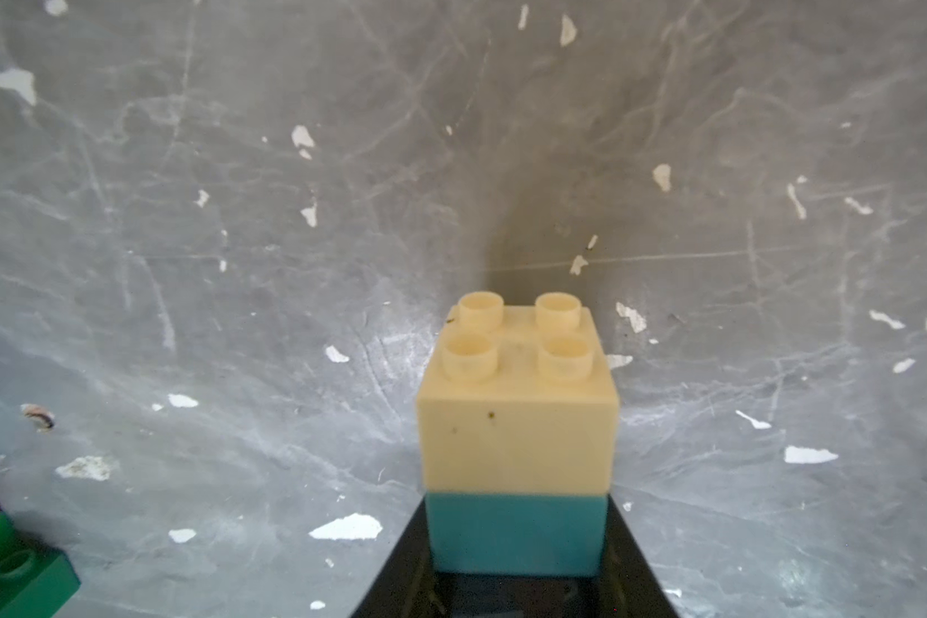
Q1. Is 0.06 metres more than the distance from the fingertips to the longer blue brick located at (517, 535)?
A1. yes

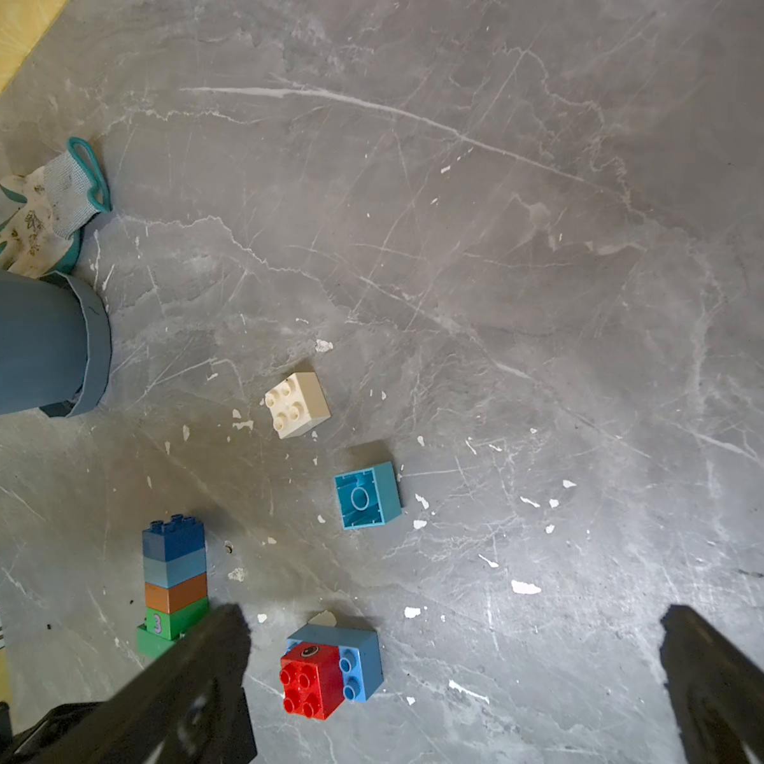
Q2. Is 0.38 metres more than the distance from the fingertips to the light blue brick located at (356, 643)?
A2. yes

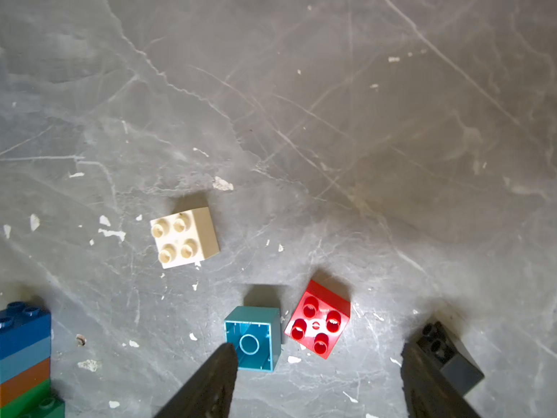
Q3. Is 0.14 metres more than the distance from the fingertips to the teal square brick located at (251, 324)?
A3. yes

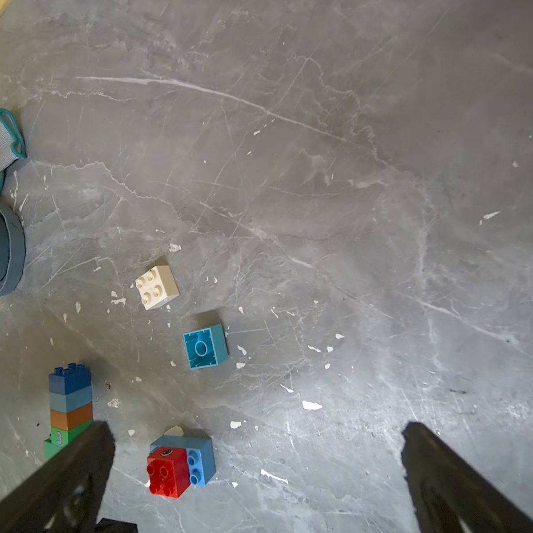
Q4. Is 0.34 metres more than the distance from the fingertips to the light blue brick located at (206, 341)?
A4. yes

